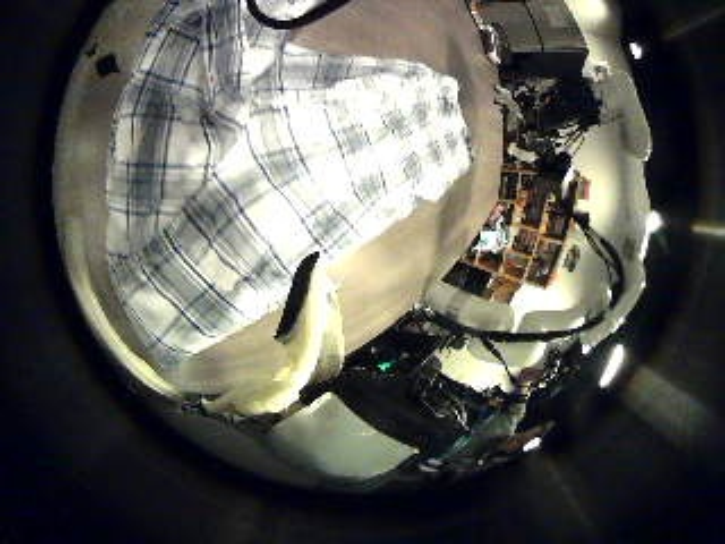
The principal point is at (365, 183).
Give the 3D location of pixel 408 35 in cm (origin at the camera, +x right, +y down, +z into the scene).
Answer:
(6.9, -23.5, 21.1)

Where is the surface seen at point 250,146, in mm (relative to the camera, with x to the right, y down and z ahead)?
(-79, -26, 103)

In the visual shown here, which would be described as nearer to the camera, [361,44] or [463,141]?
[361,44]

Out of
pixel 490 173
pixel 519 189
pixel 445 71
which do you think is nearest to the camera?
pixel 445 71

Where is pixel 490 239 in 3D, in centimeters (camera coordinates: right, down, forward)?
(117.3, 52.1, 133.4)

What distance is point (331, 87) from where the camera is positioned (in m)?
0.137

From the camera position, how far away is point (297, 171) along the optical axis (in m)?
0.128

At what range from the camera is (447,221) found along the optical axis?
0.350 metres

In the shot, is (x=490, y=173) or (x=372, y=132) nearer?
(x=372, y=132)

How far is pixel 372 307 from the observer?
238mm

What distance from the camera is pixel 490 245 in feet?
4.398

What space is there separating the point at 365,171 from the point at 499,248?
1.848 metres

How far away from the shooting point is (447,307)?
15.54 inches

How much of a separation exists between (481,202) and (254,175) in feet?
2.066

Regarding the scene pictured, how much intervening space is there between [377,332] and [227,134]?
37.7 cm

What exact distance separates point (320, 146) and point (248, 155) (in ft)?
0.182

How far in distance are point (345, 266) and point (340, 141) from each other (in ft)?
0.480

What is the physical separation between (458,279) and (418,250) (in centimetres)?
225.6

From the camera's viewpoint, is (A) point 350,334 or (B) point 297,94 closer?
(B) point 297,94

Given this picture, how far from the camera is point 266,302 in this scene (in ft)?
0.359

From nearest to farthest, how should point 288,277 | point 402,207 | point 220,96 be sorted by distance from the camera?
point 220,96, point 288,277, point 402,207

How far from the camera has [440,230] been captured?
0.334 metres

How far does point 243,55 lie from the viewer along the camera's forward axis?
9.2 centimetres
